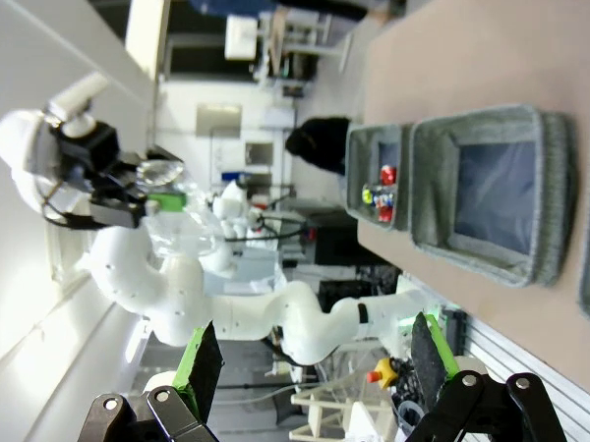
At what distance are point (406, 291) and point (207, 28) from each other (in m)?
6.043

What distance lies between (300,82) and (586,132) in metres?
5.329

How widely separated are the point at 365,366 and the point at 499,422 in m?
2.748

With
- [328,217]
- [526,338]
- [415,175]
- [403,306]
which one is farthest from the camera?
[328,217]

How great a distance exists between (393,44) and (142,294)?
0.830 m

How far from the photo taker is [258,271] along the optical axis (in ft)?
9.965

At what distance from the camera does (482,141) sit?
51.9cm

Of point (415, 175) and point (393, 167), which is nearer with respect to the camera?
point (415, 175)

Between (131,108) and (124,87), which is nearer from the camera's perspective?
(124,87)

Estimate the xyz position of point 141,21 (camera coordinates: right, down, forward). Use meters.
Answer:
(-2.578, -3.394, 5.076)

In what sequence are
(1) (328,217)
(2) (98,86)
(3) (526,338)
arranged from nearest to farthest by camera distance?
1. (2) (98,86)
2. (3) (526,338)
3. (1) (328,217)

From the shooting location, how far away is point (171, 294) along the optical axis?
0.752 meters

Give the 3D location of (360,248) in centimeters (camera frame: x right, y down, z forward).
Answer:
(37.8, 16.1, 207.3)

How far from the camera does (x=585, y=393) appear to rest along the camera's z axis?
40.5 cm

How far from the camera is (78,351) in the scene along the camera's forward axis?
251.3 cm

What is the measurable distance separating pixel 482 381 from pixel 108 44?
416.0 cm

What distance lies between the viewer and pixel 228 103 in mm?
5873

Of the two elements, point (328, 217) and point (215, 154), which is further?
point (215, 154)

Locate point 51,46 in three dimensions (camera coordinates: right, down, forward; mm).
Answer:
(-1790, -1309, 2017)

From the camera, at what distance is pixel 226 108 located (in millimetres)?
5869

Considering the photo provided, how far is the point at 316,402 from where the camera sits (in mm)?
2172

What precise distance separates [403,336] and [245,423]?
10.704 feet

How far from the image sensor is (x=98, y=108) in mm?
3183
